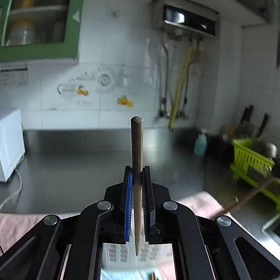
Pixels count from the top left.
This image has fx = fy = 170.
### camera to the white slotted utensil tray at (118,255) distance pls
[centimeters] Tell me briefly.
Around 29.2 centimeters.

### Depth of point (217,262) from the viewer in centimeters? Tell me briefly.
It's roughly 5.6 centimeters from the lens.

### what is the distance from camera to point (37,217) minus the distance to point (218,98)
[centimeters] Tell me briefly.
That's about -55.8 centimeters.

